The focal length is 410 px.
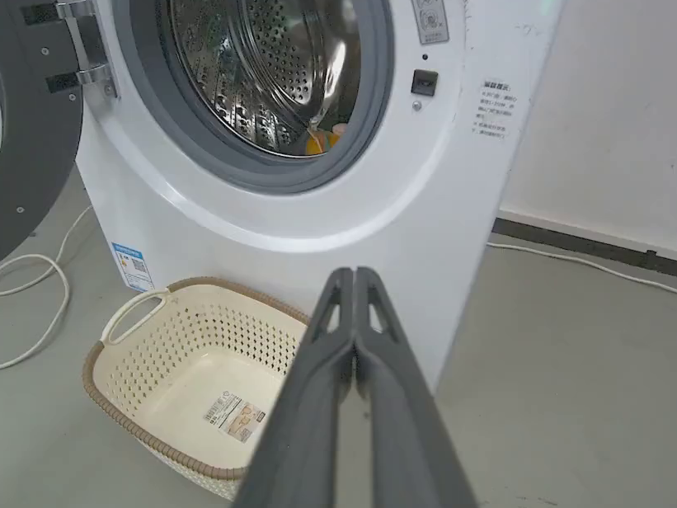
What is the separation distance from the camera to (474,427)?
62.7cm

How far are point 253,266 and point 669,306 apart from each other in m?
0.873

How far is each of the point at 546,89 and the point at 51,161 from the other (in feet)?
2.815

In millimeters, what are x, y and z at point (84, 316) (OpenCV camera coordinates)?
(-488, 120, 776)

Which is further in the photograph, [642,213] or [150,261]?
[642,213]

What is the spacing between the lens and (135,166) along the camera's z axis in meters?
0.583

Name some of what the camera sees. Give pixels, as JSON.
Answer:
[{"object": "white cable", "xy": [68, 292]}]

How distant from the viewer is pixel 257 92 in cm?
84.4

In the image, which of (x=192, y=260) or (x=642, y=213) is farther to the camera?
(x=642, y=213)

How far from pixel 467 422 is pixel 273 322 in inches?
13.52

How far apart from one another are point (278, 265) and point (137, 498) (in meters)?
0.362

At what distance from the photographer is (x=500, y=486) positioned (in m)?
0.557

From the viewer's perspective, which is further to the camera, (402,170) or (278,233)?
(278,233)

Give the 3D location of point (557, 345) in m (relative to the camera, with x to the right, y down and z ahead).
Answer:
(0.416, 0.173, 0.757)

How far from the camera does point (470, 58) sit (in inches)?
13.28

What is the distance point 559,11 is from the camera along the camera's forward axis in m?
0.295

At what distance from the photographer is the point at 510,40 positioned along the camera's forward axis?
1.048 feet

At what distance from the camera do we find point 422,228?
0.452 meters
